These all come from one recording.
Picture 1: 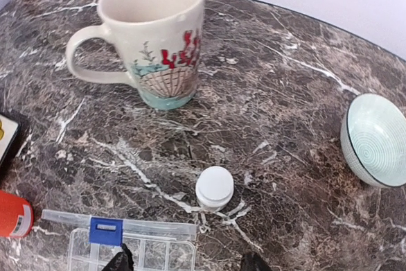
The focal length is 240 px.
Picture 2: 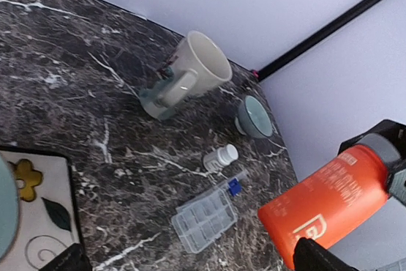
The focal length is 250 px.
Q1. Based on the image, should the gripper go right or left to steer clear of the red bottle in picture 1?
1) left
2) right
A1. 2

